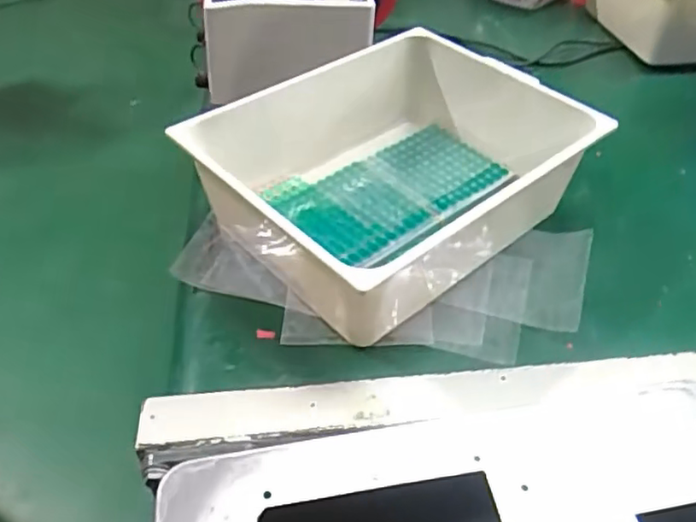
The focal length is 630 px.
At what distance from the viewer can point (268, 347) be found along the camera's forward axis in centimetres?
57.8

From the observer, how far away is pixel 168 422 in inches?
20.42

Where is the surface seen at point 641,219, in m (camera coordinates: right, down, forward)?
(0.320, -0.045, 0.682)

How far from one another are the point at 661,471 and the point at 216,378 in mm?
349

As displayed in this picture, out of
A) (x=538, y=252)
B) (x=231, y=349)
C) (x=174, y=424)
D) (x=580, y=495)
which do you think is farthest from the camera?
(x=538, y=252)

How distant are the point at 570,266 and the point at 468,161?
0.620 feet

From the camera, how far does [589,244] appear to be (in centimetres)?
63.8

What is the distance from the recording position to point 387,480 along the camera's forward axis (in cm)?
35.3

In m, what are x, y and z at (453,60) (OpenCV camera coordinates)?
(0.124, -0.235, 0.736)

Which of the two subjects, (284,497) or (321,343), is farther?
(321,343)

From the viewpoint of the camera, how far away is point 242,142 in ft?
2.21

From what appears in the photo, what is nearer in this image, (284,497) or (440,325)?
(284,497)

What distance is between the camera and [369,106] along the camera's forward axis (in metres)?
0.76

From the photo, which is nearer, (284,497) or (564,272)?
(284,497)

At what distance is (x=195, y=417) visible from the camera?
52.3 centimetres

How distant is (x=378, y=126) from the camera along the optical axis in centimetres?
77.7

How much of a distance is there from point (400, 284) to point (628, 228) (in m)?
0.28

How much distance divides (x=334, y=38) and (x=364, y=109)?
128mm

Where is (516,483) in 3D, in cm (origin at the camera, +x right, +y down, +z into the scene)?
(9.4, 12.4, 35.3)

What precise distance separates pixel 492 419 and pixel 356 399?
17.6cm

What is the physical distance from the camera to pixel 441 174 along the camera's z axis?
2.443 feet

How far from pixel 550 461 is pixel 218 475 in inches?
7.39

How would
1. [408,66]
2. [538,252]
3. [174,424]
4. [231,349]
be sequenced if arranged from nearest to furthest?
[174,424] < [231,349] < [538,252] < [408,66]
